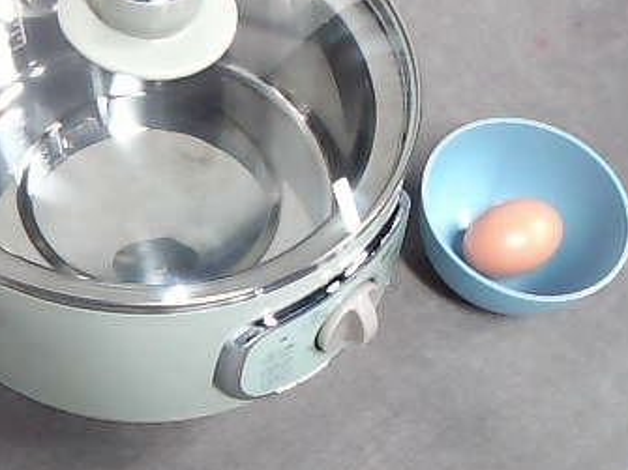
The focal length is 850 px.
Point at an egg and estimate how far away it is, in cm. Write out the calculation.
Location: (514, 238)
Edge pixels: (497, 205), (530, 270)
Size in pixels = sqrt((530 - 497)**2 + (270 - 205)**2) = 73 px
True size ~ 4.1 cm
Distance from the camera = focal length * true size / size in pixels = 850 * 4.1 / 73 = 47.7 cm
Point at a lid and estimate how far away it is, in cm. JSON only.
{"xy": [94, 184], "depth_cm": 44.6}
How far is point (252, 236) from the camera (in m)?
0.456
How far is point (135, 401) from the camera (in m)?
0.383
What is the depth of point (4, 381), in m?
0.402
